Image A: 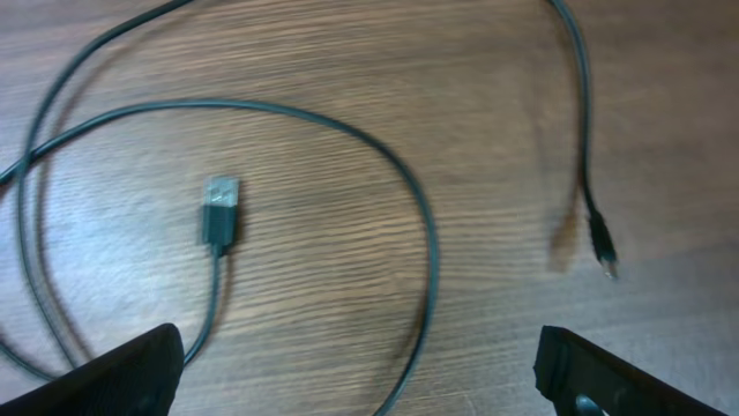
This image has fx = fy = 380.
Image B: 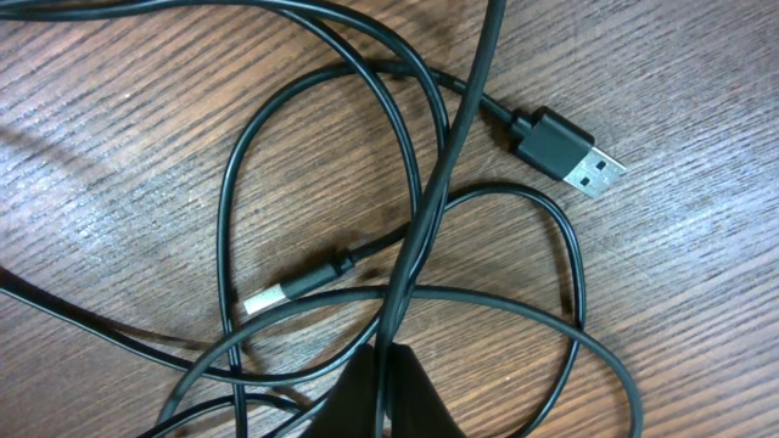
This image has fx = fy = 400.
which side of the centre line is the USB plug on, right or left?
Right

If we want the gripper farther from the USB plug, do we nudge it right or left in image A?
Right

